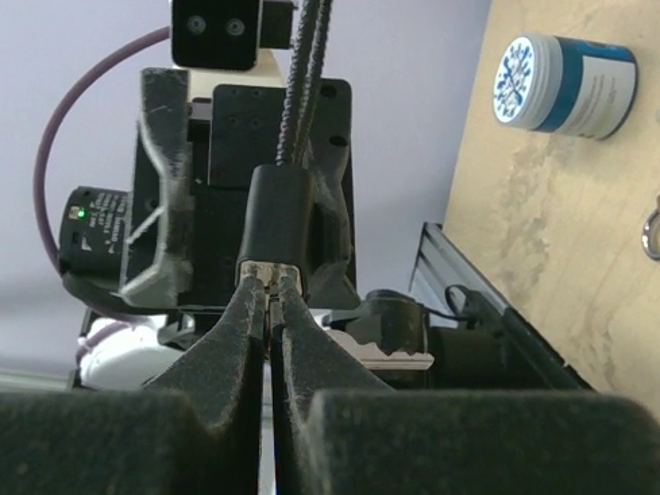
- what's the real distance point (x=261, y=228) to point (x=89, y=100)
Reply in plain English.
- Roughly 62.0 centimetres.
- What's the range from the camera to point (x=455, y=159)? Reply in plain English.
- 74.7 centimetres from the camera.
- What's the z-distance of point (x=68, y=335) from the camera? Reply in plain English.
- Roughly 78.1 centimetres.
